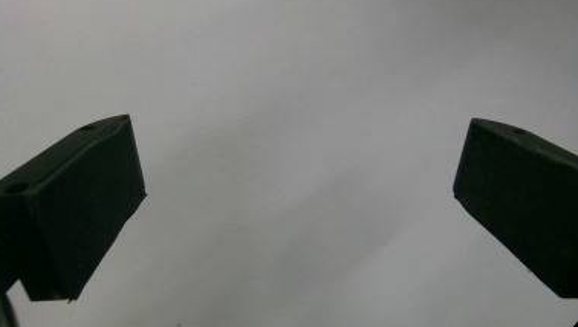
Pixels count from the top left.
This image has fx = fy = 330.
### Tell me the distance from the viewpoint to pixel 491,87.
roughly 22.2 cm

### distance from camera to pixel 69,307?
roughly 15.0 cm

### Quick one: pixel 257,213 nearer the lens than pixel 129,51?
yep

### How far back from the lens is pixel 409,167?
roughly 19.0 cm

### When you look at this picture and think about how far things are from the camera, which would you say is nearer, pixel 294,57 or pixel 496,145?
pixel 496,145

### What's the as-the-crow-flies distance from pixel 294,57 to pixel 129,51?
roughly 11.9 cm

